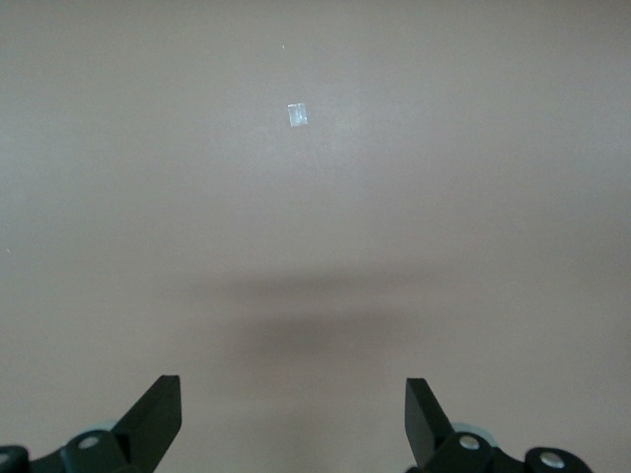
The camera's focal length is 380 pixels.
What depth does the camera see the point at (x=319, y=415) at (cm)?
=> 60.9 centimeters
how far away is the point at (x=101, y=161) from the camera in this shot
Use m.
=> 0.552 meters
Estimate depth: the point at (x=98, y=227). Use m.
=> 0.569 meters
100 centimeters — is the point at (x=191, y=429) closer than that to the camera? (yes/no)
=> yes
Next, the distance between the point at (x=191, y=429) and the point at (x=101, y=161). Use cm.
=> 44.1 centimeters
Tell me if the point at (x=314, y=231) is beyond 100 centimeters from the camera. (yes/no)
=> no
